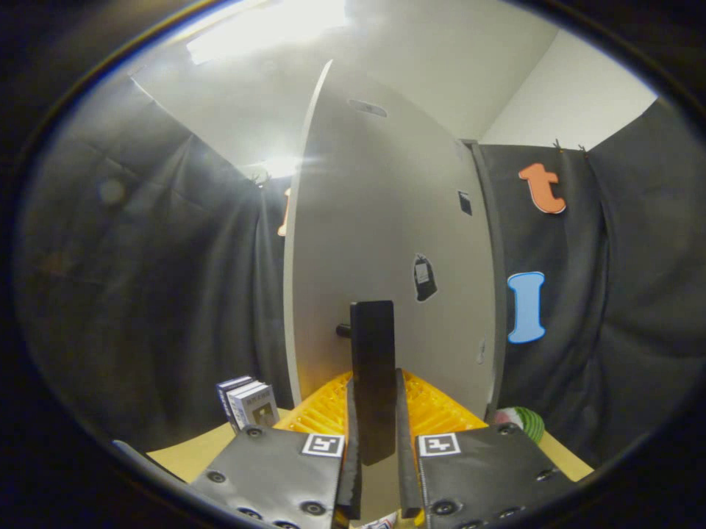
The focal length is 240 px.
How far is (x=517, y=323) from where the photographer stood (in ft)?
2.403

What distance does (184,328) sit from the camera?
0.706m

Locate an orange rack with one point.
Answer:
[437, 412]

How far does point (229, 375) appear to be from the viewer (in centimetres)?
84.3

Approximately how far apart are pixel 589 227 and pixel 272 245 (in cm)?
138.7

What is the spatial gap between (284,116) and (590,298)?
2440 millimetres

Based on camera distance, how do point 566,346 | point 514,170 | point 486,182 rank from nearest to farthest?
1. point 486,182
2. point 566,346
3. point 514,170

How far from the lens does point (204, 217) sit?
83.9 cm

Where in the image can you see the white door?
(385, 242)

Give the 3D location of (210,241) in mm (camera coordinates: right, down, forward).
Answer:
(-595, -114, 875)

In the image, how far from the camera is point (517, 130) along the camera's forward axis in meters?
1.350

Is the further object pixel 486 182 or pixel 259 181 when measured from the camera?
pixel 259 181

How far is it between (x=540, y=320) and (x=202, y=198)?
4.769ft

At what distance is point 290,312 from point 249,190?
1168 mm

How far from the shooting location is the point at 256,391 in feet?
1.993

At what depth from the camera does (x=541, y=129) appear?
1.001 metres

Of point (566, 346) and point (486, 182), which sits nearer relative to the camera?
point (486, 182)

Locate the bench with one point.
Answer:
[201,451]

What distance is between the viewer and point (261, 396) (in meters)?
0.620

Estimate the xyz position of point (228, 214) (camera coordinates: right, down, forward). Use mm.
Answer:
(-567, -261, 965)
